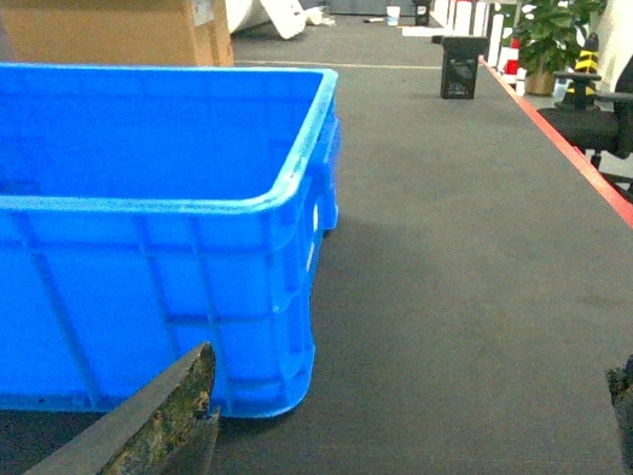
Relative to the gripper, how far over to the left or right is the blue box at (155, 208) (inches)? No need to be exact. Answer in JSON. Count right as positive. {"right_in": -5}
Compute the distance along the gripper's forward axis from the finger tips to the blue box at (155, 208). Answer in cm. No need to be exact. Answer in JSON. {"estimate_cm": 14}
